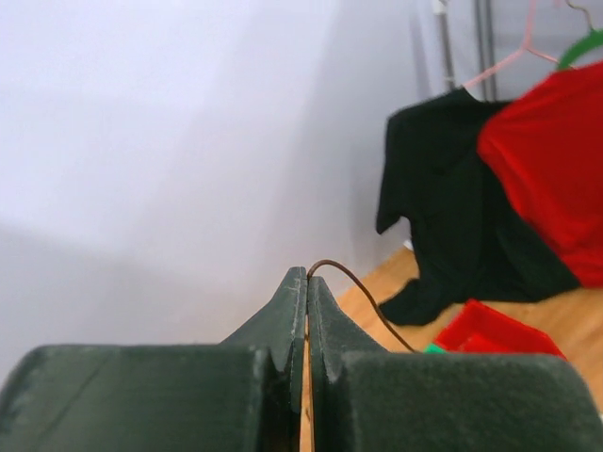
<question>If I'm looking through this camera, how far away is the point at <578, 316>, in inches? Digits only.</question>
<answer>28.9</answer>
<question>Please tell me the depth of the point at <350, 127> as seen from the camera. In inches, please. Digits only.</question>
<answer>32.4</answer>
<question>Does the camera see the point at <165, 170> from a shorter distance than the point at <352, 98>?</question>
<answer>Yep</answer>
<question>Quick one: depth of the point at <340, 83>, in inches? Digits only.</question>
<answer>30.4</answer>
